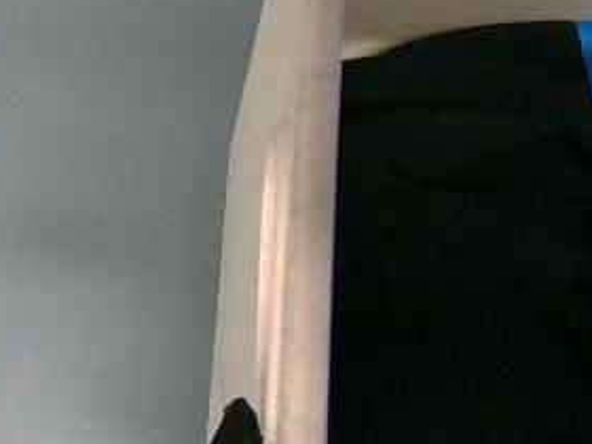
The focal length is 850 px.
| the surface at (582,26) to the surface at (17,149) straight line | 8 inches |
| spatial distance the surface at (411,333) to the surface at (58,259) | 5 inches |
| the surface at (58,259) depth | 12 inches |
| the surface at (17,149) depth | 12 inches |
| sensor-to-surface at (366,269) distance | 11 inches |
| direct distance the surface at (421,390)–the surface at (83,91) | 7 inches |
